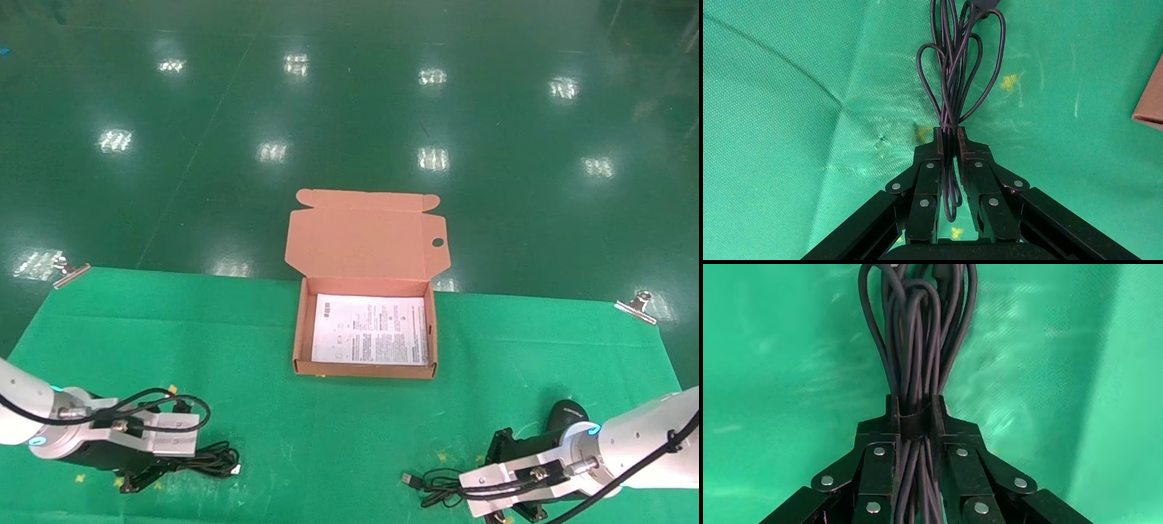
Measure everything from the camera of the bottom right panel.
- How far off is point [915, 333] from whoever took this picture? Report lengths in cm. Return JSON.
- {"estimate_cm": 15.2}
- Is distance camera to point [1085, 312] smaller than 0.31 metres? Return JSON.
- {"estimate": true}
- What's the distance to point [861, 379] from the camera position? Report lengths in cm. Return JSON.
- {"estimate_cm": 18.9}
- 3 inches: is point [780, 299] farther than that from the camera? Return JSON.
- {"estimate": true}
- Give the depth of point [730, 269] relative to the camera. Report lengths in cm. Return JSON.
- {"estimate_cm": 17.8}
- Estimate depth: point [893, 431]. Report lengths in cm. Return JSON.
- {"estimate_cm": 13.8}
